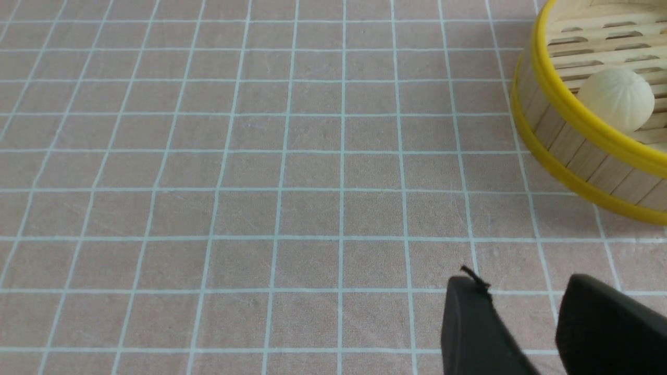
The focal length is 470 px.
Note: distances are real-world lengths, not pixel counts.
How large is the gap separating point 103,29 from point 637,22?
495mm

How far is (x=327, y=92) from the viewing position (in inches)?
16.44

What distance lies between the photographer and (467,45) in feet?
1.464

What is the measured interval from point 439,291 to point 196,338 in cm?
16.5

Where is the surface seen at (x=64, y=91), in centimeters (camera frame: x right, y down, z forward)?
(-24.2, -9.1, 42.1)

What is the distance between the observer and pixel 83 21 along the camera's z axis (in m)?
0.470

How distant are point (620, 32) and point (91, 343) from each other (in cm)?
48.2

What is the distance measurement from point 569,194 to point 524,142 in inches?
2.15

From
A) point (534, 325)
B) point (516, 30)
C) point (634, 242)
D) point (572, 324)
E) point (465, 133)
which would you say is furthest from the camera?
point (516, 30)

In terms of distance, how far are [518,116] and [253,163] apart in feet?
0.723

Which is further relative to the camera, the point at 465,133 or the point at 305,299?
the point at 465,133

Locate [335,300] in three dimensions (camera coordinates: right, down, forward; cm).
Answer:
(-0.1, 7.3, 32.0)

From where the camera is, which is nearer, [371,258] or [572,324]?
[572,324]

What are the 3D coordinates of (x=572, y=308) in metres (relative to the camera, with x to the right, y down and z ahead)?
(0.055, 0.027, 0.110)

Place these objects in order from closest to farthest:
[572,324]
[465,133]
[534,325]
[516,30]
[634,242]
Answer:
[572,324]
[534,325]
[634,242]
[465,133]
[516,30]

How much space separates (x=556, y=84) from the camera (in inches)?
13.15

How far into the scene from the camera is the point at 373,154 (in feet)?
1.254

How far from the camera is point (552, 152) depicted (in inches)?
14.17

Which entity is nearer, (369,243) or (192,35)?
(369,243)

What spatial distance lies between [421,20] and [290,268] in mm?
285

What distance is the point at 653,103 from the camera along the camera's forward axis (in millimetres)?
341

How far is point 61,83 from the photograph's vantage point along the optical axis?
1.402ft

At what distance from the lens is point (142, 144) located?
0.390m
